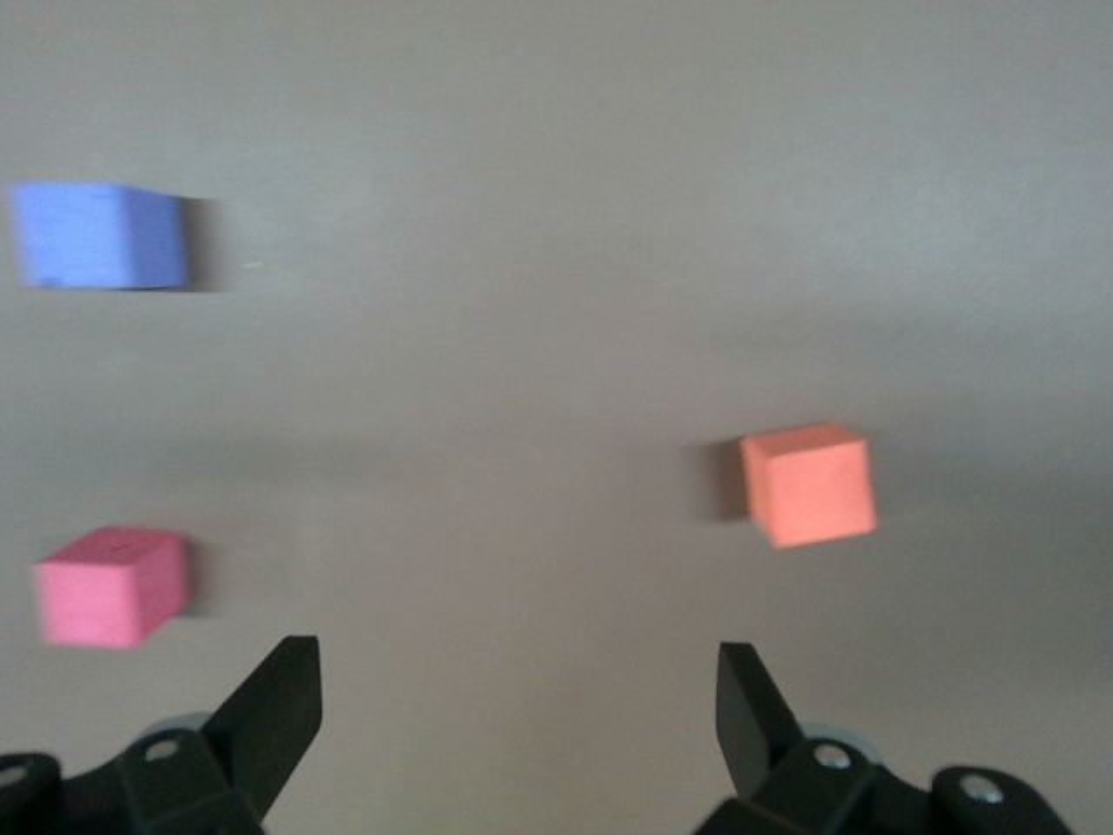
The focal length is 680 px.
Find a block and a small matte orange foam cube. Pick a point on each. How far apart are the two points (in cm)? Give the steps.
Block: pixel (113, 583), depth ≈ 43.8 cm
Small matte orange foam cube: pixel (809, 491), depth ≈ 41.7 cm
Gap across the image ≈ 45.2 cm
Depth gap = 43.8 - 41.7 = 2.1 cm
Distance = √(gap across the image² + depth gap²) = √(45.2² + 2.1²) = 45.2 cm
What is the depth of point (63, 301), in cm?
45.3
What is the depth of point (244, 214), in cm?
43.9
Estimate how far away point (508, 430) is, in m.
0.470
